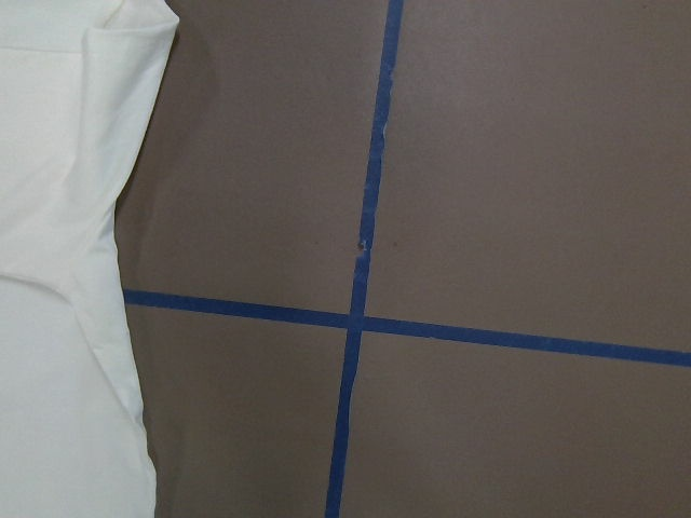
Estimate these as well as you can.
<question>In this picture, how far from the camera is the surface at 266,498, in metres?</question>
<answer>Maybe 0.346m.</answer>
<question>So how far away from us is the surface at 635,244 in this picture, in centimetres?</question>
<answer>Around 35.0cm.</answer>
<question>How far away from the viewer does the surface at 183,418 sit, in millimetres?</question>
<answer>Around 346mm.</answer>
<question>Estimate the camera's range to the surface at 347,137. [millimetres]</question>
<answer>I'd say 348mm.</answer>
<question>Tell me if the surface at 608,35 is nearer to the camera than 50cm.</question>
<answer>yes</answer>
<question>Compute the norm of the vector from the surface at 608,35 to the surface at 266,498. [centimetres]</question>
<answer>Straight line: 40.3cm.</answer>
